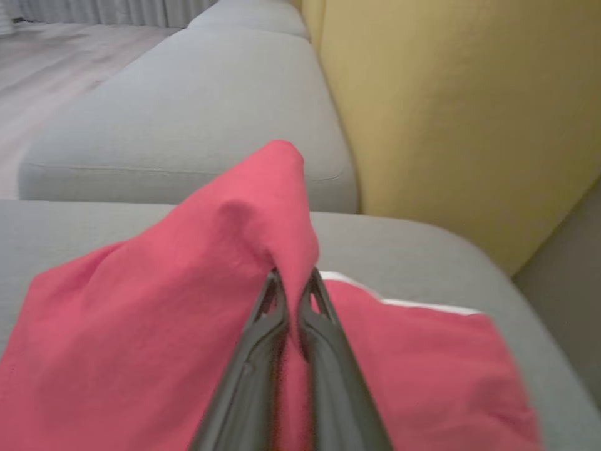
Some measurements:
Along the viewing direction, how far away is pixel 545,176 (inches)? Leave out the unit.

16.3

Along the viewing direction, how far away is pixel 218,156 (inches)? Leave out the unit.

18.6

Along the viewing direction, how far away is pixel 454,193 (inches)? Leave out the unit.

16.8

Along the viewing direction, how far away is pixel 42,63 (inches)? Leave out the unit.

73.0

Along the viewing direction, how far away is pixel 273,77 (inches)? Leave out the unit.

29.8

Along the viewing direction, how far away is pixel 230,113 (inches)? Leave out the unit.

22.0

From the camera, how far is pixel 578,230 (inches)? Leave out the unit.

18.1

